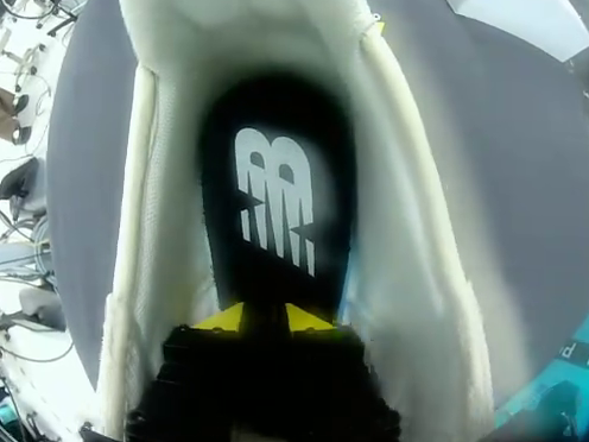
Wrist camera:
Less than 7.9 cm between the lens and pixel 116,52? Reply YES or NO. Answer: NO.
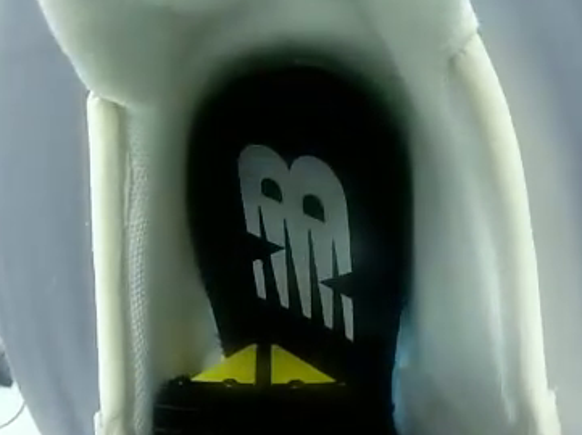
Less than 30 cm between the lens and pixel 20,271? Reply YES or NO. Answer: YES.
